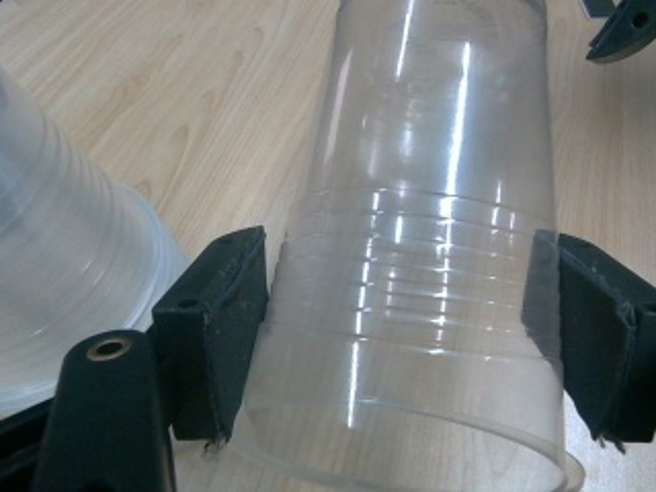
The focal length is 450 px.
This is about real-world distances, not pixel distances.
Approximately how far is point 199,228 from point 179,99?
11.8 cm

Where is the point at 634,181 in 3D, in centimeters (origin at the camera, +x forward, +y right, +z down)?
(23.9, 17.3, -3.6)

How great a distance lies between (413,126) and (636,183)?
231 millimetres

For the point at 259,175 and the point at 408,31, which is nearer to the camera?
the point at 408,31

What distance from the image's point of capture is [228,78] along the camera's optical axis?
1.066ft

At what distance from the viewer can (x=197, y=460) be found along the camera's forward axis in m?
0.19

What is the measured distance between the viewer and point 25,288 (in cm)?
10.0

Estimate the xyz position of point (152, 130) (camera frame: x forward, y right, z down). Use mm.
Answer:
(302, -116, -77)

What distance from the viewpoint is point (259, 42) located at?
347 mm

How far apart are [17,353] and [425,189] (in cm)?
10.2

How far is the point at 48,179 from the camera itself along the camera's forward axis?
0.10 metres

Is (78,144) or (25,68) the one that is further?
(25,68)

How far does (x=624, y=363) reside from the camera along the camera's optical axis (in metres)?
0.06

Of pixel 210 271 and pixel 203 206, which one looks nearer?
pixel 210 271

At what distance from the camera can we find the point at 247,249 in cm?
9.1

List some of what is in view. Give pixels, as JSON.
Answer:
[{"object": "clear plastic cup", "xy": [435, 206]}]

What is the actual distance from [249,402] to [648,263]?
0.715 ft

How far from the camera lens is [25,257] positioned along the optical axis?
97mm
